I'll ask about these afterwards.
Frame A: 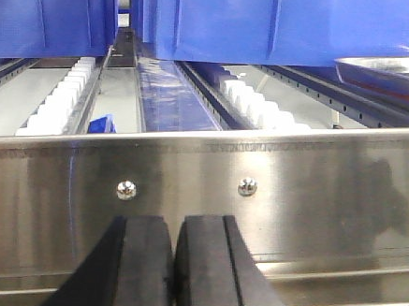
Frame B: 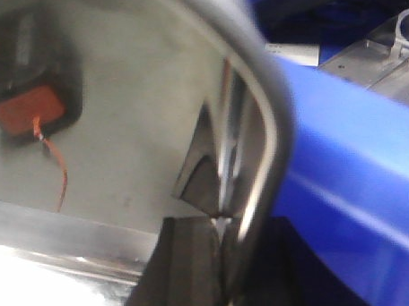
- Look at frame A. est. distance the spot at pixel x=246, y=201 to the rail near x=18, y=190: 10.5 centimeters
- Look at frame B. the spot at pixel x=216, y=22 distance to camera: 8.1 centimeters
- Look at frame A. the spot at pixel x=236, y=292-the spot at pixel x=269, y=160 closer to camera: The spot at pixel x=236, y=292
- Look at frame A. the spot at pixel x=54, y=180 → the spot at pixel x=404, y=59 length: 40.8 centimeters
